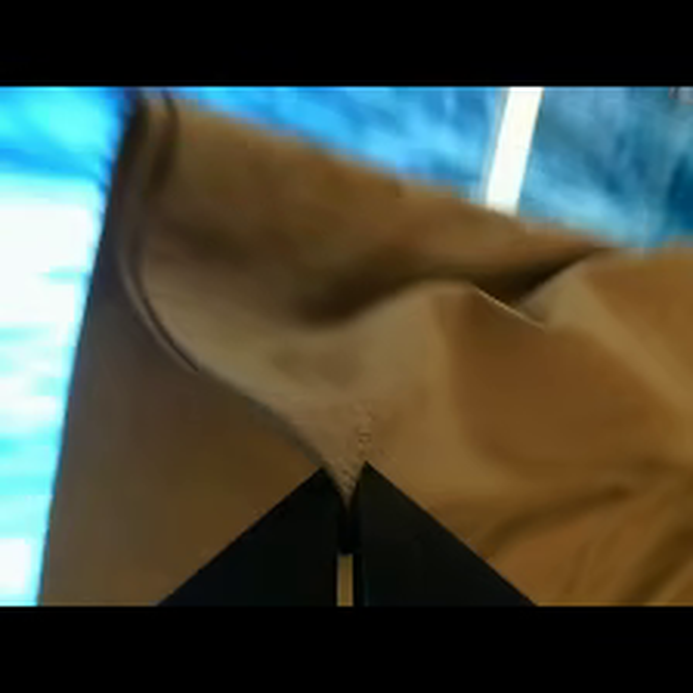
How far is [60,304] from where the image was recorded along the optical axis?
8.39 inches

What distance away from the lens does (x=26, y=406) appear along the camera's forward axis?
8.36 inches

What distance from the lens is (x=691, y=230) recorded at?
376 millimetres

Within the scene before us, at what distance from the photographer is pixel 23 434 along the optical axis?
21.3 cm

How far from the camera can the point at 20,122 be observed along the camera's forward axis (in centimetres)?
20.0

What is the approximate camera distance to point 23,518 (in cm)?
21.6

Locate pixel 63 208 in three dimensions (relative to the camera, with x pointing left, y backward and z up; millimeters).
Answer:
(73, -209, 42)

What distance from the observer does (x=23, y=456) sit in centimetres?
21.4

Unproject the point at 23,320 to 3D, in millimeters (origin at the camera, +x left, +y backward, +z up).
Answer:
(84, -209, 11)

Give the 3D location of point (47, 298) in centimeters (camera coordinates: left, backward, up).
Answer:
(7.8, -21.1, 1.7)

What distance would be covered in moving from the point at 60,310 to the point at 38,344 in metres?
0.011

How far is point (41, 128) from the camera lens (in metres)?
0.203

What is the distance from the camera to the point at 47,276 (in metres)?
0.210
